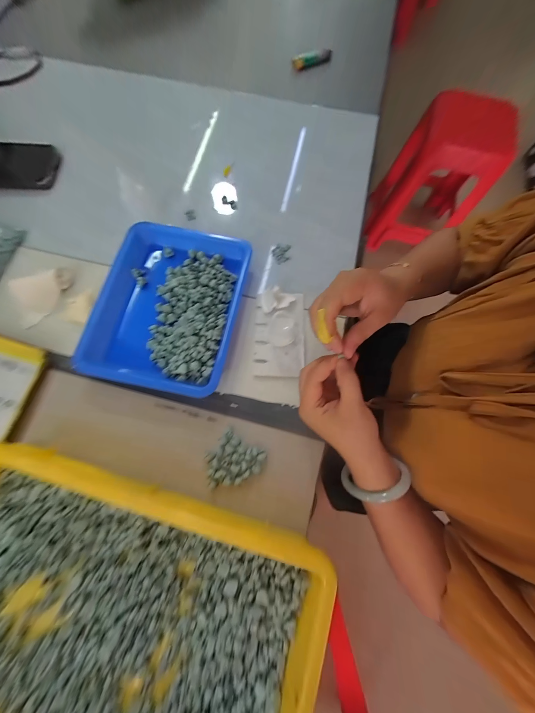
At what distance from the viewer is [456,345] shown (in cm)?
23.1

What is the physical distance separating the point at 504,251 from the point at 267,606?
0.41 m

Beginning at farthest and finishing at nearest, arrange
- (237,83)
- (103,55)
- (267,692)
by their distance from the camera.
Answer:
(237,83)
(103,55)
(267,692)

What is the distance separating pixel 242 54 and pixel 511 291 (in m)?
1.05

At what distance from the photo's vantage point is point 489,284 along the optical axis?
234 mm

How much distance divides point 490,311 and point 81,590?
0.47 meters

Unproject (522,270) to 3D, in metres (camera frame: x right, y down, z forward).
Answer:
(0.228, -0.077, 0.203)

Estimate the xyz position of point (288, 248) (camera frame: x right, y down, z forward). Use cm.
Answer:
(3.1, -15.8, 33.1)

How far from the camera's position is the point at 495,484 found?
0.17 meters

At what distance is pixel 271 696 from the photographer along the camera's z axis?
19.3 cm

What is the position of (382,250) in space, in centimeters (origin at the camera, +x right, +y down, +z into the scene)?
(62.8, -57.7, 123.7)

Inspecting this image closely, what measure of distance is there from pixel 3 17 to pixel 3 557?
1.02 m

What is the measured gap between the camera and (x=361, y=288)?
19.6cm

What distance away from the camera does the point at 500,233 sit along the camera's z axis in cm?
24.4

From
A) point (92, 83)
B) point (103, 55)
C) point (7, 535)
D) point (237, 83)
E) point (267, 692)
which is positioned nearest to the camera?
point (267, 692)

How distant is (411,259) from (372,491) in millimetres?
290

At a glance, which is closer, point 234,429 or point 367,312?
point 367,312

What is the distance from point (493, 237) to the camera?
250mm

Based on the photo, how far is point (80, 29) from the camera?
512 millimetres

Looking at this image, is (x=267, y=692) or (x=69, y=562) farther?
(x=69, y=562)

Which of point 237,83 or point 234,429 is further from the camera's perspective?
point 237,83

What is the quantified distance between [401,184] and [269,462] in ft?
4.09

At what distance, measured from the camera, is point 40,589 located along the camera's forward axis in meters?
0.23
